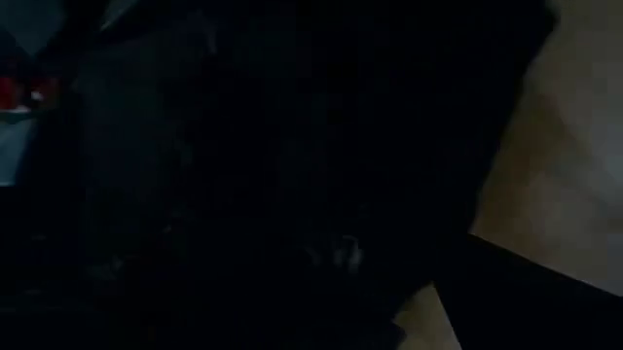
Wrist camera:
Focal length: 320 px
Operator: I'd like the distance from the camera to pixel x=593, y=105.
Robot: ~0.116 m
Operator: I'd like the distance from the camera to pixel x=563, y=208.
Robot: ~0.120 m
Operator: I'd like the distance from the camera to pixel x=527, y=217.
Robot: ~0.128 m
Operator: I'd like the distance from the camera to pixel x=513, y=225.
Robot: ~0.131 m
